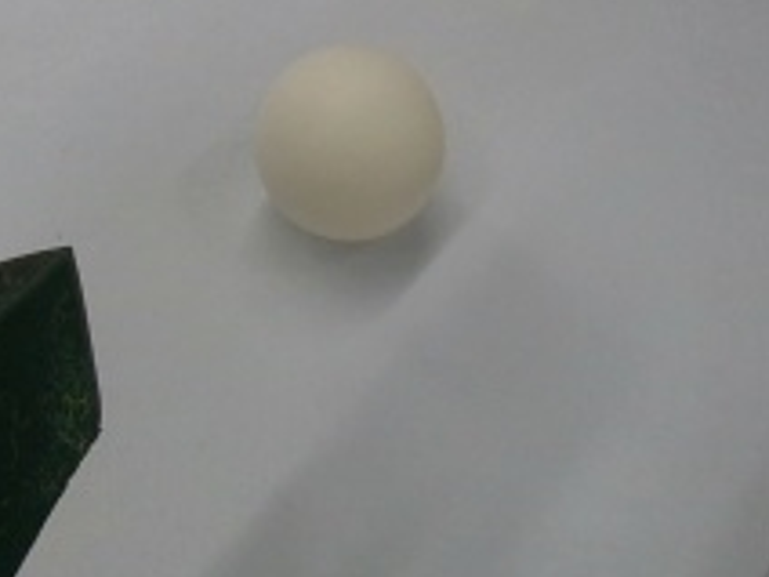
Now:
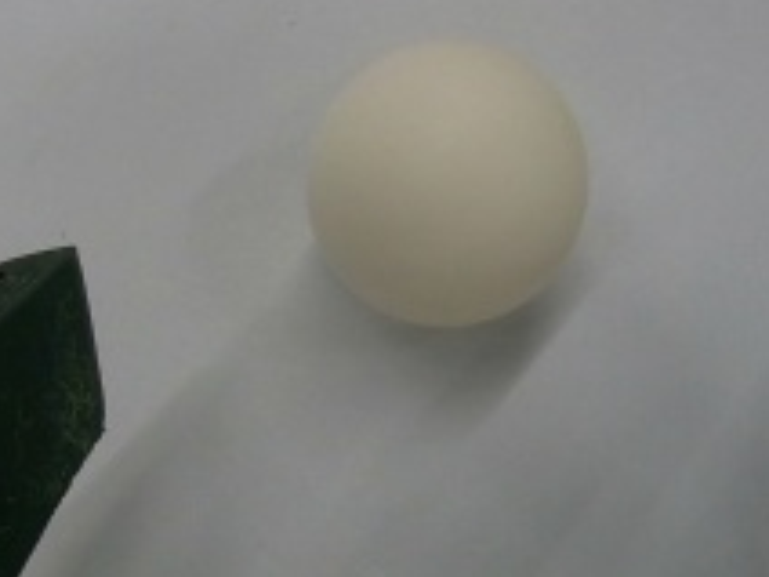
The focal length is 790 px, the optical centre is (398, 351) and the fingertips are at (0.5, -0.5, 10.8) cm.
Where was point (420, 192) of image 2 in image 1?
[328, 143]
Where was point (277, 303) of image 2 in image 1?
[242, 247]
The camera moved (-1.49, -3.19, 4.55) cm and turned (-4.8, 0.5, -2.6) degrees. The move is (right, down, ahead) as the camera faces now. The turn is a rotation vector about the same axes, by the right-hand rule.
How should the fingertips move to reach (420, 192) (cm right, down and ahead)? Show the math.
Same point in image 1: (328, 143)
Lens distortion: small
Without the rotation = (328, 143) rotated by (4.8, -0.5, 2.6) degrees = (330, 67)
Disparity in y = 67 - 192 = -125 px
Pixels from centre = 67 - 351 = -284 px
Depth = (focal length × move down - pixels from centre × move ahead) / disparity = (790 × (-3.19) - (-284) × 4.55) / (-125) = (-2520.1 - (-1292.2)) / (-125) = -1227.9 / (-125) = 9.8 cm
Right of the camera = (x - centre x) × depth / focal length = (420 - 398) × 9.8 / 790 = 0.3 cm
Down from the camera = (y - centre y) × depth / focal length = (192 - 351) × 9.8 / 790 = -2.0 cm
Offset = (right, down, depth) - fingertips = (0.3, -2.0, 9.8) - (0.5, -0.5, 10.8) = (-0.2, -1.5, -1.0) cm
Would closing now pinch that exact spot? maybe
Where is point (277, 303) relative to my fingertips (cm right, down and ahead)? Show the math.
Same point in image 1: (242, 247)
Lens distortion: small
Without the rotation = (242, 247) rotated by (4.8, -0.5, 2.6) degrees = (239, 171)
Disparity in y = 171 - 303 = -132 px
Pixels from centre = 171 - 351 = -180 px
Depth = (focal length × move down - pixels from centre × move ahead) / disparity = (790 × (-3.19) - (-180) × 4.55) / (-132) = (-2520.1 - (-819)) / (-132) = -1701.1 / (-132) = 12.9 cm
Right of the camera = (x - centre x) × depth / focal length = (277 - 398) × 12.9 / 790 = -2.0 cm
Down from the camera = (y - centre y) × depth / focal length = (303 - 351) × 12.9 / 790 = -0.8 cm
Offset = (right, down, depth) - fingertips = (-2.0, -0.8, 12.9) - (0.5, -0.5, 10.8) = (-2.5, -0.3, 2.1) cm
Would closing now pinch that exact spot? no
